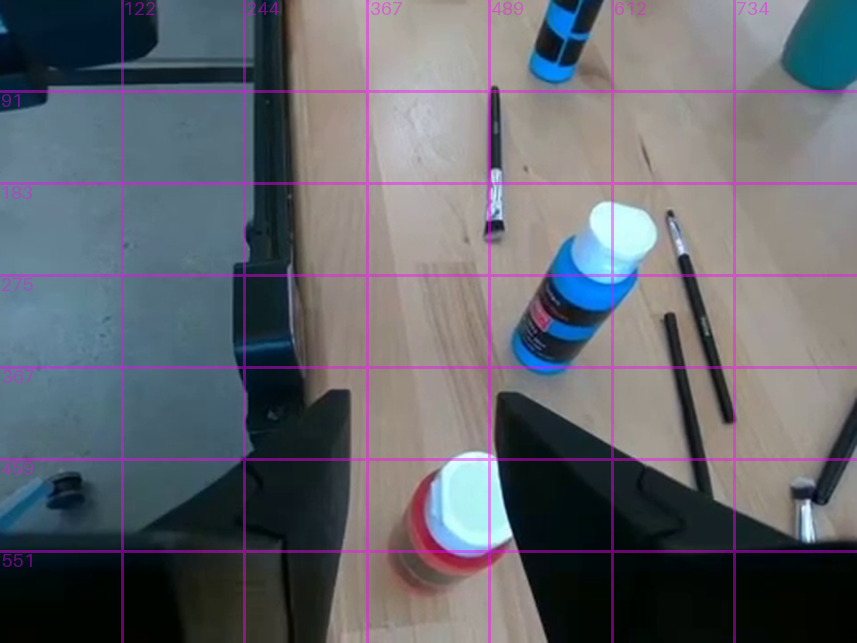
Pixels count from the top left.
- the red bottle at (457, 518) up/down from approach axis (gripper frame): 5.3 cm down
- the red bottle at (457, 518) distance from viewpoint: 16.1 cm
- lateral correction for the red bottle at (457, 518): right
